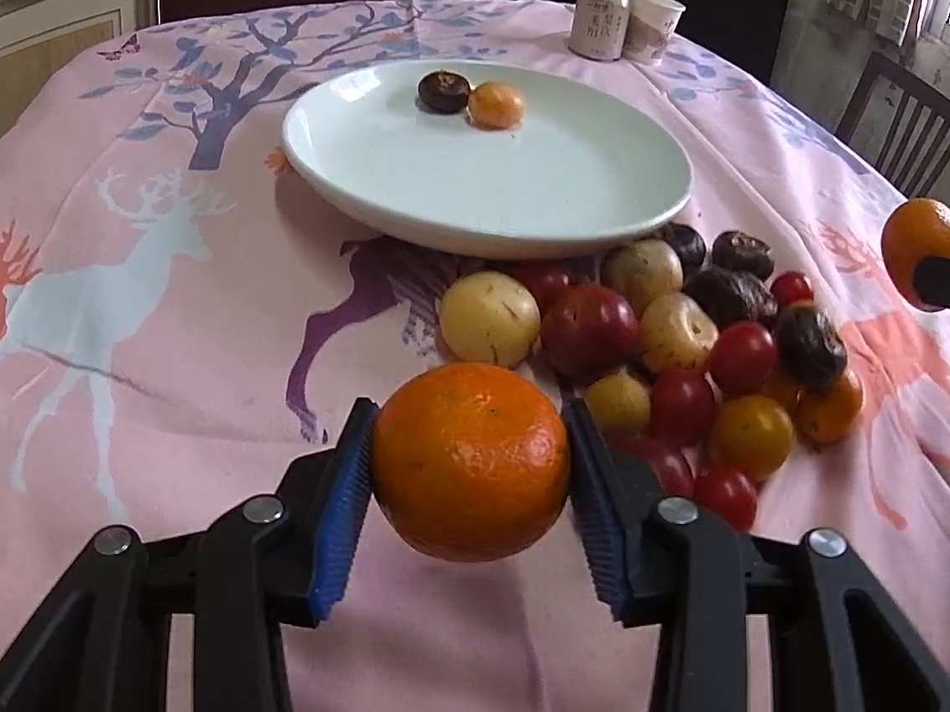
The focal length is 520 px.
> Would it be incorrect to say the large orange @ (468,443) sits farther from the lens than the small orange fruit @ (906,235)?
yes
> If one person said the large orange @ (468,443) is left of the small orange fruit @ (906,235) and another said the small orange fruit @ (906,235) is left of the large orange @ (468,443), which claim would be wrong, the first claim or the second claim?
the second claim
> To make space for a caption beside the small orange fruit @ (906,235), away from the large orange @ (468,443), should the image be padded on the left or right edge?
right
